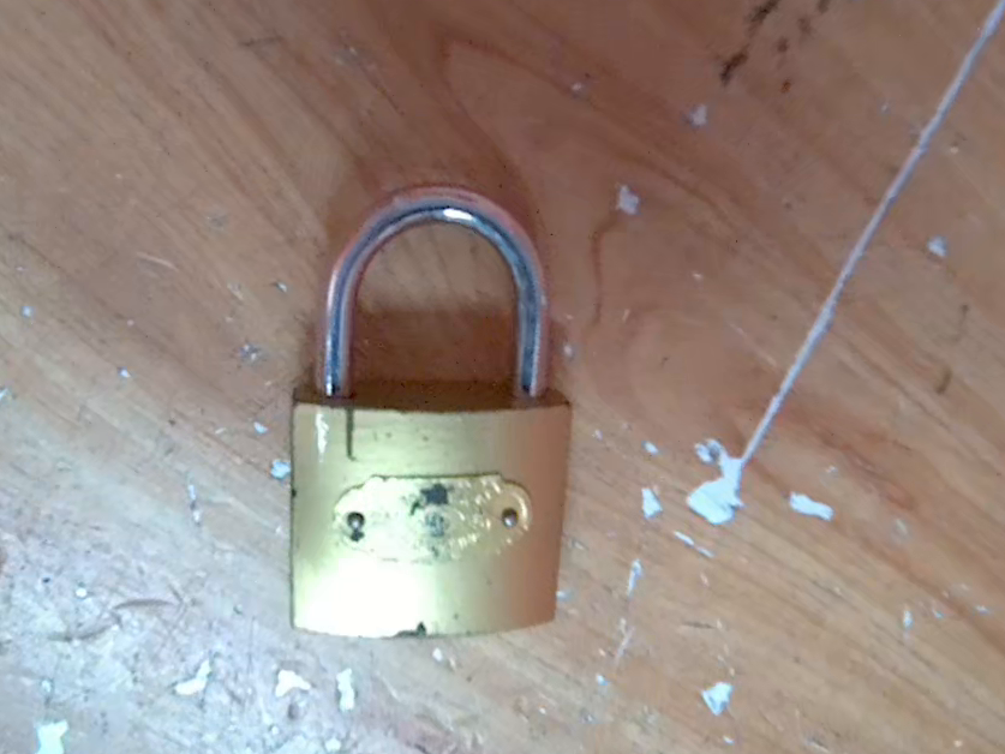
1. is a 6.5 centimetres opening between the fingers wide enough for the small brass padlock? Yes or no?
yes
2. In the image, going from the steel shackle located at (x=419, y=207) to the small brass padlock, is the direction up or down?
down
